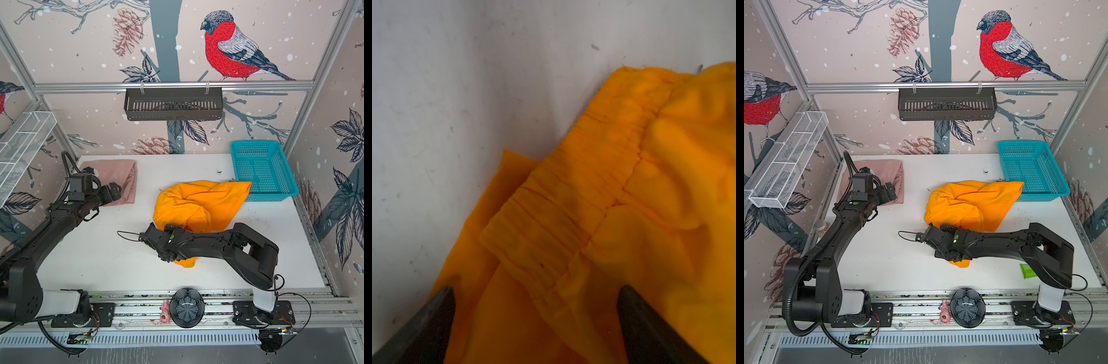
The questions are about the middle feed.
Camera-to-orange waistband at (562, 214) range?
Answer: 99 mm.
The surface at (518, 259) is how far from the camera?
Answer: 92 mm.
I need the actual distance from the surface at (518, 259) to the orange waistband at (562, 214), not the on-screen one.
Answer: 28 mm.
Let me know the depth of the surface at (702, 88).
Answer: 104 mm.
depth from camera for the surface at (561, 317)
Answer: 87 mm.
